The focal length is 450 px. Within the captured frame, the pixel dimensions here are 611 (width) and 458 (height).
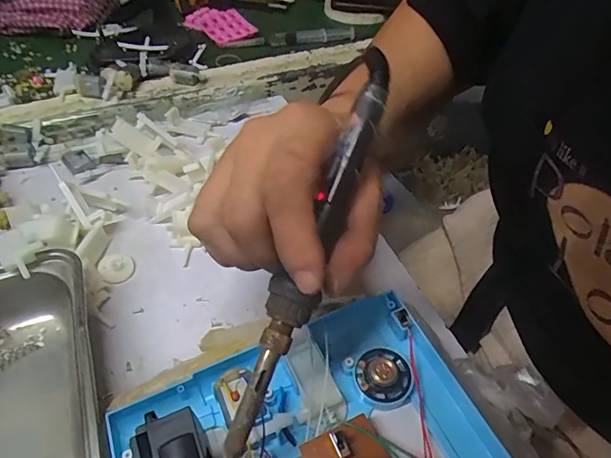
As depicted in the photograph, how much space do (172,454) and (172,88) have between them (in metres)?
0.38

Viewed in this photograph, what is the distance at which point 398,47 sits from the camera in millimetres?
350

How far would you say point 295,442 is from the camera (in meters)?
0.22

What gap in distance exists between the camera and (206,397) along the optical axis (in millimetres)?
230

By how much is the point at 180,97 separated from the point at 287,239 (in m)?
0.34

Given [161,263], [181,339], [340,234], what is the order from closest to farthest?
1. [340,234]
2. [181,339]
3. [161,263]

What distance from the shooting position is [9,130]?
39.7cm

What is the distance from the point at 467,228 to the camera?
0.41 meters

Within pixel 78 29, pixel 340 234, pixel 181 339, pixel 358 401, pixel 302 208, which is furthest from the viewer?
pixel 78 29

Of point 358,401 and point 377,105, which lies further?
point 358,401

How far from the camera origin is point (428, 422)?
222mm

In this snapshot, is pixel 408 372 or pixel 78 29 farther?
pixel 78 29

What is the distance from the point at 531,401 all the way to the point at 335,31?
485mm

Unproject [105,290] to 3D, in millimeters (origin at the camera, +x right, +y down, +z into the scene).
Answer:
(-138, 42, 307)

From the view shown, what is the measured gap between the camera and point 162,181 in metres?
0.37

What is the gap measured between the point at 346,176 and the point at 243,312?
144 millimetres

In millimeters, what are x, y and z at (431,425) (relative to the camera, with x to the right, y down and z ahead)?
(63, 97, 221)

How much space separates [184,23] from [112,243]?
36.8 centimetres

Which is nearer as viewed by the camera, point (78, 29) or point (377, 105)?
point (377, 105)

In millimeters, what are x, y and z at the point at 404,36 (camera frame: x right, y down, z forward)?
(78, -153, 354)

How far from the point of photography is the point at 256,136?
20.0 centimetres

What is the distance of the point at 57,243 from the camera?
12.03 inches

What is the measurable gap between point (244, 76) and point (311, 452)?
0.39 meters
